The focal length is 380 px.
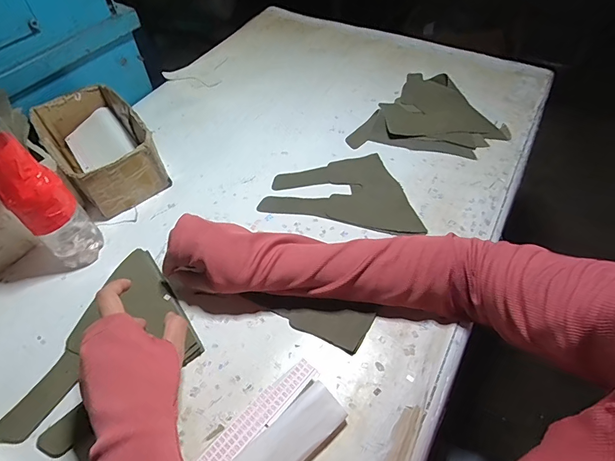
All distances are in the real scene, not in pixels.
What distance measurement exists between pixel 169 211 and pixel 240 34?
1.566 feet

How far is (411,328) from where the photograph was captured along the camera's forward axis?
0.406m

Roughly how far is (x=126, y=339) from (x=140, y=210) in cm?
25.3

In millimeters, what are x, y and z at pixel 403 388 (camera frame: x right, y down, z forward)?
(92, 150, 367)

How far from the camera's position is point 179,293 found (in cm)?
44.1

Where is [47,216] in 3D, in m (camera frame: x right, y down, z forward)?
(-0.270, -0.014, 0.399)

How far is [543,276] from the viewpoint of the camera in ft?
1.025

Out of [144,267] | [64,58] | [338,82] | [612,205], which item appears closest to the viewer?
[144,267]

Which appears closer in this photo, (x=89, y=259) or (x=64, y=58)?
(x=89, y=259)

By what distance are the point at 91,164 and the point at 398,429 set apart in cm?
52.4

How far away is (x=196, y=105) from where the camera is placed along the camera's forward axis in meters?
0.657

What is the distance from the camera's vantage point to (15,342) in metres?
0.409

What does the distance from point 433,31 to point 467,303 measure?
1807mm

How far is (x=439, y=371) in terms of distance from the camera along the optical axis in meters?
0.376

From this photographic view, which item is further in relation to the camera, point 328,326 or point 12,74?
point 12,74

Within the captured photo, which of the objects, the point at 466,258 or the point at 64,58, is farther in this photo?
the point at 64,58

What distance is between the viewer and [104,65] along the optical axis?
0.600 metres

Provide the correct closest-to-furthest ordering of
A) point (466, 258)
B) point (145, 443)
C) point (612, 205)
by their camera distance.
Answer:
1. point (145, 443)
2. point (466, 258)
3. point (612, 205)

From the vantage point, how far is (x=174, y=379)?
1.008 feet

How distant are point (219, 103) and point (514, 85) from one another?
1.665ft

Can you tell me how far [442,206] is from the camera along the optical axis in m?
0.505

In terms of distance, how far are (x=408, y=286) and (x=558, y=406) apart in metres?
0.286

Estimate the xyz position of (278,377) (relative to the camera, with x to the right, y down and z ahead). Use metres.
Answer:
(-0.028, 0.144, 0.376)
